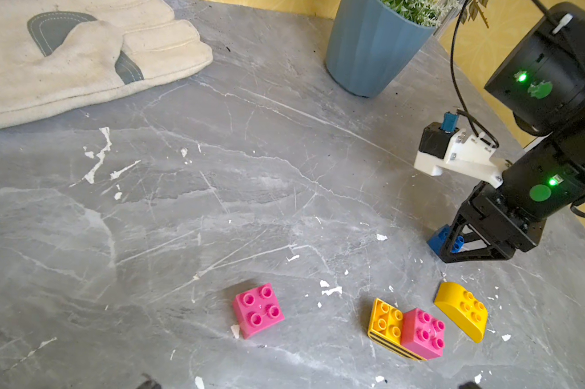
> How far should the jaws open to grab the pink square brick seen at [258, 311]? Use inches.
1.3 inches.
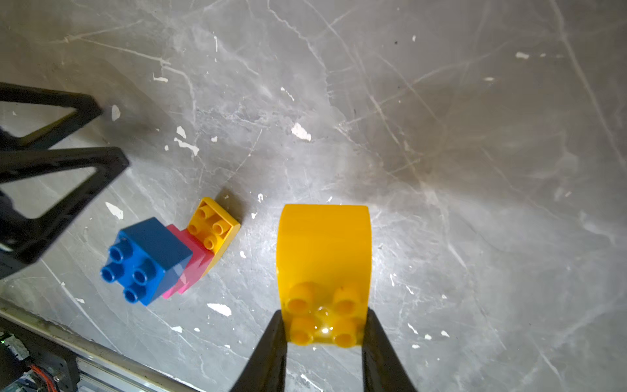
> How far should the jaws open to grab the plain yellow oblong plastic brick seen at [325, 234]? Use inches.
1.2 inches.
